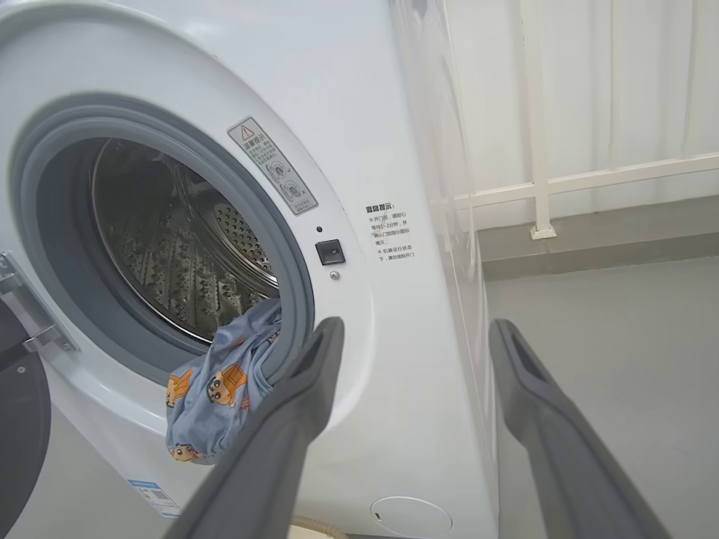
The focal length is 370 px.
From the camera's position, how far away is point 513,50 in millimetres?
814

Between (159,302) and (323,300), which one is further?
(159,302)

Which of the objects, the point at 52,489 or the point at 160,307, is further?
the point at 52,489

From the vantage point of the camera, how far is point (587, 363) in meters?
0.661

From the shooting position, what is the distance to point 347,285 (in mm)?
325

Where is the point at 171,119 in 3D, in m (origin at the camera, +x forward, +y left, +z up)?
(0.295, 0.145, 0.116)

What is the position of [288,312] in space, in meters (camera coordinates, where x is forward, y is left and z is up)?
(0.357, 0.066, -0.041)

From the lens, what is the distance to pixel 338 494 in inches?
18.04

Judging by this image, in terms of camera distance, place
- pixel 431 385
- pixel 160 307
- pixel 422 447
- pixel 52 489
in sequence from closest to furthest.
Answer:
pixel 431 385 < pixel 422 447 < pixel 160 307 < pixel 52 489

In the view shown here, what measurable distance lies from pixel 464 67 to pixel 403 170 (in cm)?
78.1

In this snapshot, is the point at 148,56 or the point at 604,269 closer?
the point at 148,56

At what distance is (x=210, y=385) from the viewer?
39.9 centimetres

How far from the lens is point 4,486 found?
42.3 centimetres

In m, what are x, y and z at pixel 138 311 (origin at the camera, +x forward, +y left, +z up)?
(0.503, 0.284, -0.054)

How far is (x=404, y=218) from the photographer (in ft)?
0.863

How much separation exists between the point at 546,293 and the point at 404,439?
2.189 feet

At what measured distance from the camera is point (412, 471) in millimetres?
398

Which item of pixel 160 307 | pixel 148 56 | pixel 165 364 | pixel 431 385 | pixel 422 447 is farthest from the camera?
pixel 160 307

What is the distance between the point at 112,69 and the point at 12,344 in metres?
0.342

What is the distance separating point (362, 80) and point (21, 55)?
28.4 cm

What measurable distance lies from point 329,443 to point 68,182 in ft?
1.271

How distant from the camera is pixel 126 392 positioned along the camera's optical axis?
49.8cm

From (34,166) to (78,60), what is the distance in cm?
12.4
